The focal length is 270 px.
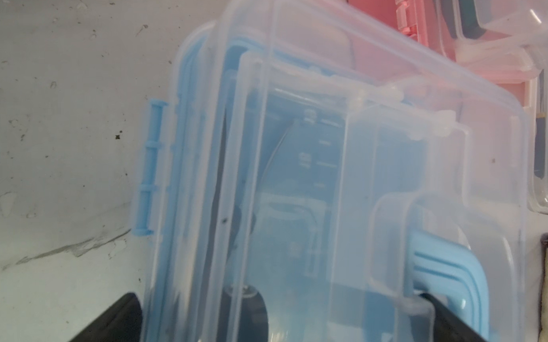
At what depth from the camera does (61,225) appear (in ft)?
0.486

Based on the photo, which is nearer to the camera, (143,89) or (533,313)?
(143,89)

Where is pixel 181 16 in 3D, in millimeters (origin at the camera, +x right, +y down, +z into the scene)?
(-60, -95, 172)

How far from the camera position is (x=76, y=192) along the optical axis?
0.495 ft

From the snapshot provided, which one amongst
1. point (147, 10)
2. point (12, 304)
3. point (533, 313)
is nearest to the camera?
point (12, 304)

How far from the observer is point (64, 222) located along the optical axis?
149mm

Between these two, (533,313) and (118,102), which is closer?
(118,102)

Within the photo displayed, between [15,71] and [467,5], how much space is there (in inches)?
10.23

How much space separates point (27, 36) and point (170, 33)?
71mm

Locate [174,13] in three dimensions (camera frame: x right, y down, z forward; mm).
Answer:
(-64, -96, 170)

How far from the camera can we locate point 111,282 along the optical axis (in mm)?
158

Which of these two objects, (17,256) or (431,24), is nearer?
(17,256)

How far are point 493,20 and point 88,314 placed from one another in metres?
0.280

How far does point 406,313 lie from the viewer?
0.094 meters

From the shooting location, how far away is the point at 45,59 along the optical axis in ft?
0.472

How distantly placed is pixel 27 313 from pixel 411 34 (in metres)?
0.278

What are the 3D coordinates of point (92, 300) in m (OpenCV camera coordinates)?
(-0.101, 0.067, 0.155)

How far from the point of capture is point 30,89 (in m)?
0.142

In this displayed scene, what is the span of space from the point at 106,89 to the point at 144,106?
2.1 cm

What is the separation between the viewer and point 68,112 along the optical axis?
0.149 m

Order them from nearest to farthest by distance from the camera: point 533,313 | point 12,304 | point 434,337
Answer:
1. point 434,337
2. point 12,304
3. point 533,313

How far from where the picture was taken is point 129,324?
3.55 inches

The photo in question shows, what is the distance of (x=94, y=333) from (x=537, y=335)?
54.5 centimetres
